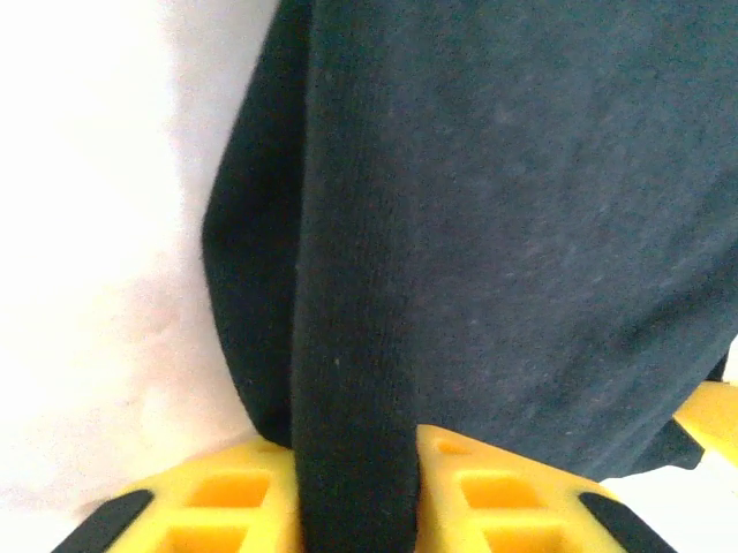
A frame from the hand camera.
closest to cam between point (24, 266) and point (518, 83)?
point (24, 266)
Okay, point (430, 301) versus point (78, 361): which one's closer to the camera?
point (78, 361)
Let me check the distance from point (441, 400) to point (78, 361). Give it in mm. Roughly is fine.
about 78mm
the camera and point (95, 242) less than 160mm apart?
yes
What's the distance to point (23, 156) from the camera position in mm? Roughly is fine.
about 62mm
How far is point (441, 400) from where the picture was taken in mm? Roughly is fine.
about 111mm
